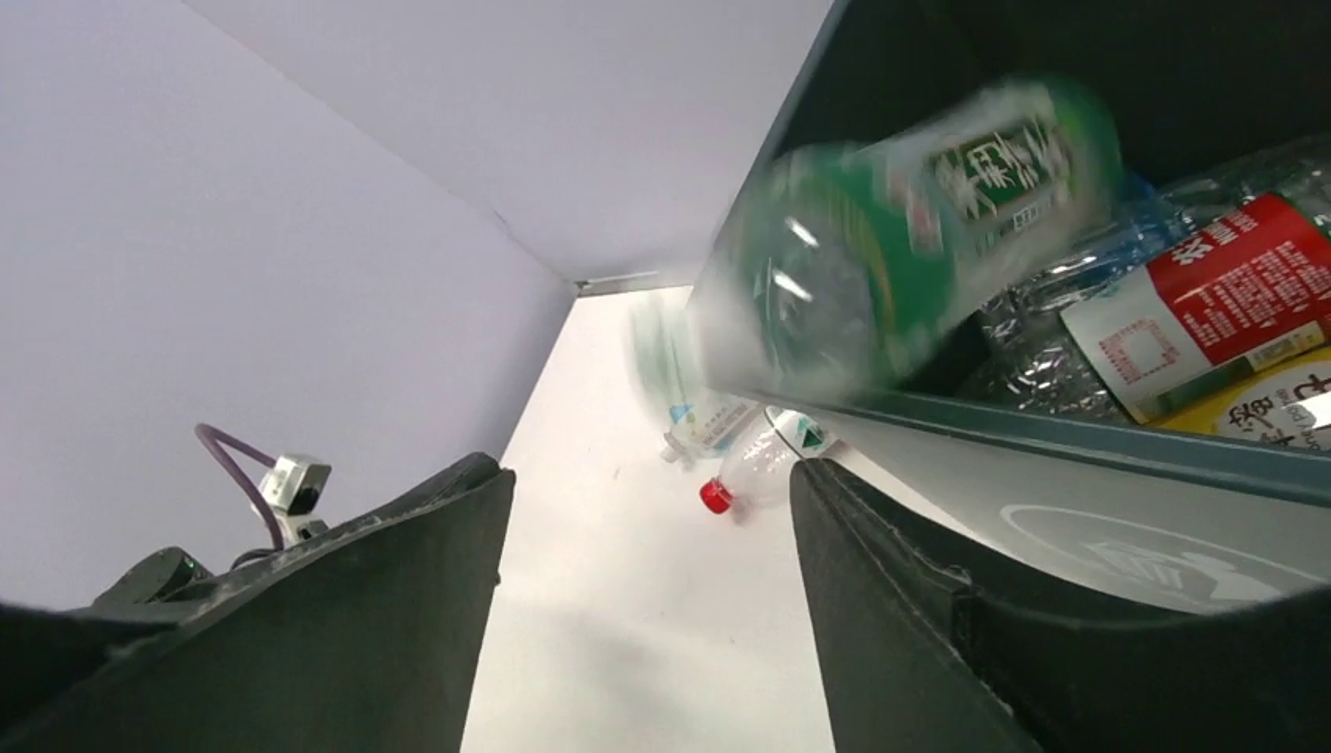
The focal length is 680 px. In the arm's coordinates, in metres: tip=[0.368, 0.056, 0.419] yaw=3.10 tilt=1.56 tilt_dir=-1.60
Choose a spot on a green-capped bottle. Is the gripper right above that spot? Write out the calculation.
Green-capped bottle: pixel (879, 234)
Where the gripper would land: (1112, 743)
Gap right in the picture ≈ 0.046 m (as if seen from straight overhead; perspective puts the point's pixel left of the landing spot)
Gap up in the picture ≈ 0.092 m
Picture right, in the arm's axes = (cos(yaw), sin(yaw)) = (cos(3.10), sin(3.10)) = (-0.999, 0.042)
Picture up, in the arm's axes = (-sin(yaw), cos(yaw)) = (-0.042, -0.999)
Move = gap right × picture right + gap up × picture up = 0.046 × (-0.999, 0.042) + 0.092 × (-0.042, -0.999) = (-0.050, -0.090) m
Goal = tip + move = (0.368, 0.056) + (-0.050, -0.090) = (0.318, -0.034) m
Length of the move = √((-0.050)² + (-0.090)²) = 0.103 m
Lined up (within 0.02 m)? 0.103 ≥ 0.02, so no
